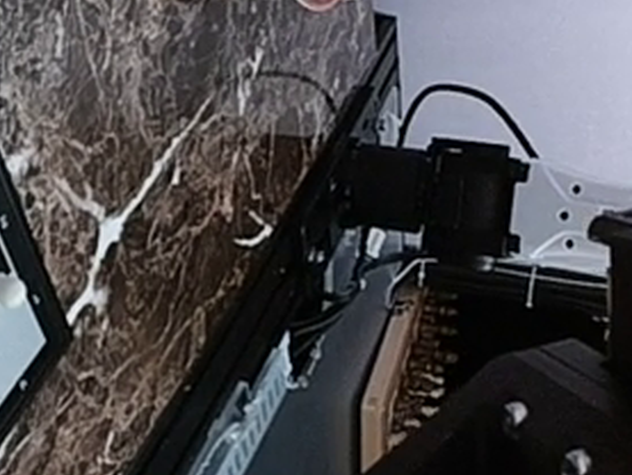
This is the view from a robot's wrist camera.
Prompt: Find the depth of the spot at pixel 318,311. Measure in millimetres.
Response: 594

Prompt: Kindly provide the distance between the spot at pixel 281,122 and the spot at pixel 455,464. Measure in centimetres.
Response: 35.8

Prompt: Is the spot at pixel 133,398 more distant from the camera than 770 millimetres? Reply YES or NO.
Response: NO

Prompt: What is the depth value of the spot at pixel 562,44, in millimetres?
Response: 699

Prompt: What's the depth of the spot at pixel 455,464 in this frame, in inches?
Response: 5.3

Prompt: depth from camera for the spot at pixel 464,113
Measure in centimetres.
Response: 77.2

